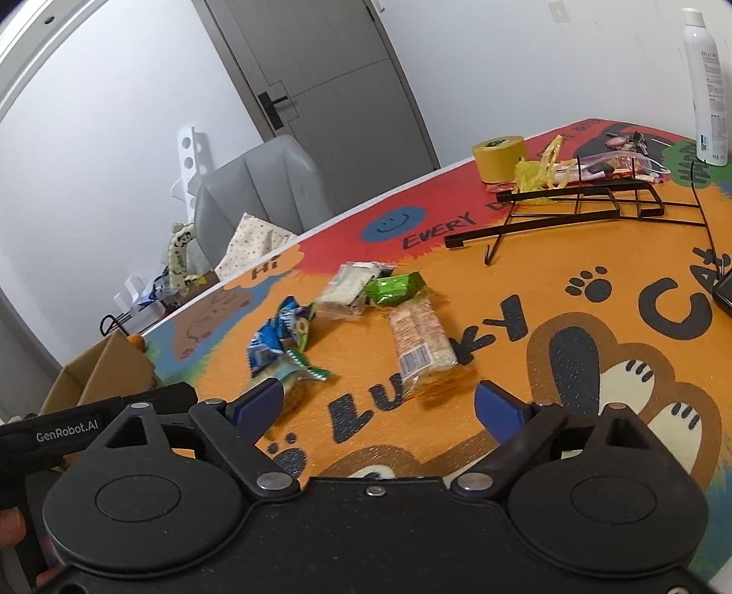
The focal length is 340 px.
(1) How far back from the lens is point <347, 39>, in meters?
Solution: Approx. 1.482 meters.
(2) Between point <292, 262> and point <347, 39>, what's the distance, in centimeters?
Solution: Approx. 170.0 centimeters.
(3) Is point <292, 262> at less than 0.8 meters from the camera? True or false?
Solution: True.
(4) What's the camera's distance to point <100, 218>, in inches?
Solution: Approx. 63.8 inches.
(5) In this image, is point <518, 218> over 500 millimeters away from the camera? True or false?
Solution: False.
